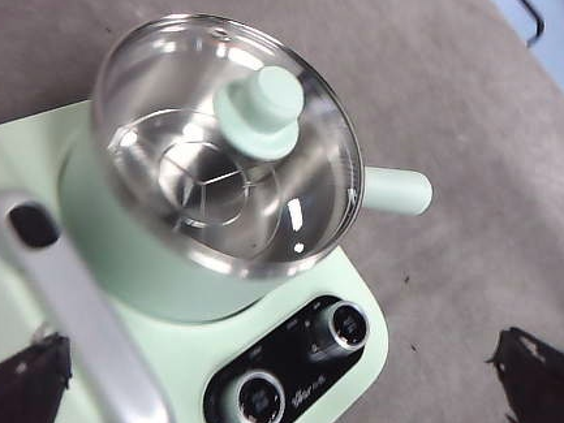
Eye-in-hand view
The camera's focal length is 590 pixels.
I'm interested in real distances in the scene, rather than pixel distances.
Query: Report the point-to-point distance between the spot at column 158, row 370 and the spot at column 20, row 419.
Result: 0.235 m
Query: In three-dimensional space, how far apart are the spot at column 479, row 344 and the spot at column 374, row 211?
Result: 0.155 m
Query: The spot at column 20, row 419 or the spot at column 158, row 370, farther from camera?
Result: the spot at column 158, row 370
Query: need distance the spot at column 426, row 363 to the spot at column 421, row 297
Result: 0.061 m
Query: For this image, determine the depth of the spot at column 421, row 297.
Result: 0.537 m
